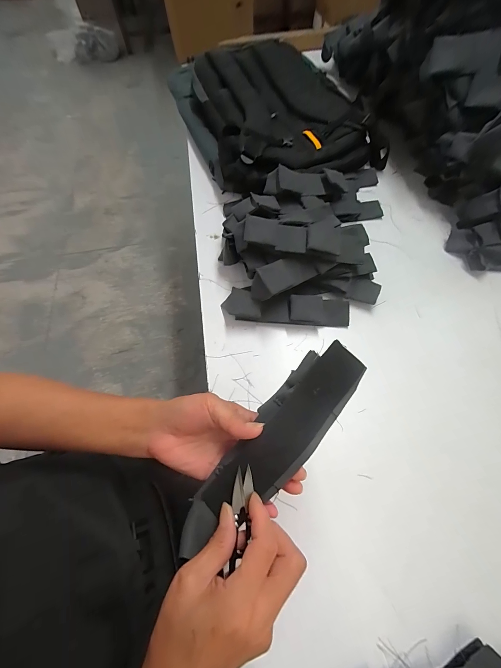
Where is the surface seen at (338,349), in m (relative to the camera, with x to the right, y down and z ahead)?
(0.079, 0.014, 0.257)

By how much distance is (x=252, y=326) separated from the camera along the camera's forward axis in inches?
18.75

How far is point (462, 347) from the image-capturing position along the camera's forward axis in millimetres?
480

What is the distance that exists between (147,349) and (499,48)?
135.2cm

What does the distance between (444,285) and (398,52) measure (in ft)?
1.557

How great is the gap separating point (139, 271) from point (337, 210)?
1.306m

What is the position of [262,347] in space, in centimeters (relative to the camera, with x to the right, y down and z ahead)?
(2.0, 2.1, 45.8)

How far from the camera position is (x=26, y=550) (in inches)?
6.87

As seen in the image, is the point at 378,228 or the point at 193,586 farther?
the point at 378,228

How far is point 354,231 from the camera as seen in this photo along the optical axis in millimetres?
468

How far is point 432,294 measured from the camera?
1.629 feet

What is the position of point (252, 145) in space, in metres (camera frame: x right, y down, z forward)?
(0.004, -0.353, 0.538)

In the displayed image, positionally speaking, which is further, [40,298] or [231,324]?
[40,298]

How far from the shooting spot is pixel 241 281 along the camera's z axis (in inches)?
20.09

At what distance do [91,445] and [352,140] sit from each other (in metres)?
0.681

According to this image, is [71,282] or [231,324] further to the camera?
[71,282]

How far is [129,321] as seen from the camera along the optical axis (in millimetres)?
1423

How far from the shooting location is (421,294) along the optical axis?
493 mm

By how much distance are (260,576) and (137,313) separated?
4.602ft

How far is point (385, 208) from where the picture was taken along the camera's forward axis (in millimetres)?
585

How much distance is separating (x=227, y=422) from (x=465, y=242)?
0.545 metres

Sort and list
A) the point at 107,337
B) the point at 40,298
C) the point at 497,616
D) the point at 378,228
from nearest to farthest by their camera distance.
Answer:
the point at 497,616
the point at 378,228
the point at 107,337
the point at 40,298

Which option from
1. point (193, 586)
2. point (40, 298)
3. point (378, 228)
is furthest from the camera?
point (40, 298)
